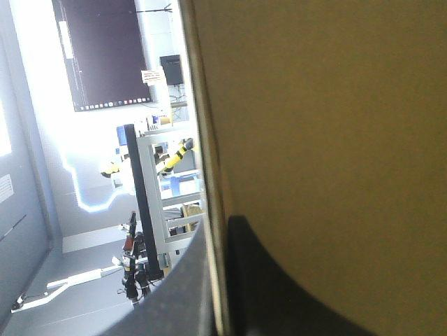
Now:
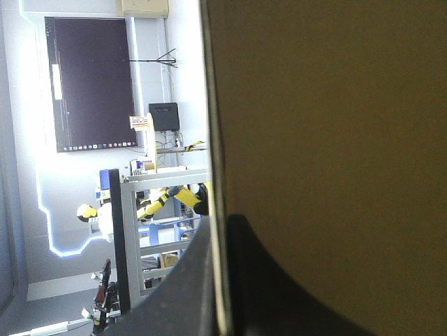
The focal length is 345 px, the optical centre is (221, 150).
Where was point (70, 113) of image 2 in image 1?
[82, 72]
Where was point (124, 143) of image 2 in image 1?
[139, 100]
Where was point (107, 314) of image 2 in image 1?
[136, 261]
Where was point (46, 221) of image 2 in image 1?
[72, 179]
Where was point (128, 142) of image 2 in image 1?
[143, 98]
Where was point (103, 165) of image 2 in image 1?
[119, 122]
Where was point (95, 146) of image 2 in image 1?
[111, 104]
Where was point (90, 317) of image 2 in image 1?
[120, 264]
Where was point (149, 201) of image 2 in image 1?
[168, 155]
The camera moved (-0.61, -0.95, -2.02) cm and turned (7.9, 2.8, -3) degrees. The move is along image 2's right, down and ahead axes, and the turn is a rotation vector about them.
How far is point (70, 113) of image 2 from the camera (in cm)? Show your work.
Same point in image 1: (82, 72)
Lens distortion: small
With the camera's turn undone = (82, 72) rotated by (-7.9, -2.8, 3) degrees = (69, 112)
Disparity in x = 69 − 70 = -1 px, too small to triangulate
Depth ≈ 512.5 cm
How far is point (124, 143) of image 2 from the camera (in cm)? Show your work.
Same point in image 1: (139, 100)
Lens distortion: small
With the camera's turn undone = (139, 100) rotated by (-7.9, -2.8, 3) degrees = (123, 143)
Disparity in x = 123 − 124 = -1 px, too small to triangulate
Depth ≈ 534.6 cm
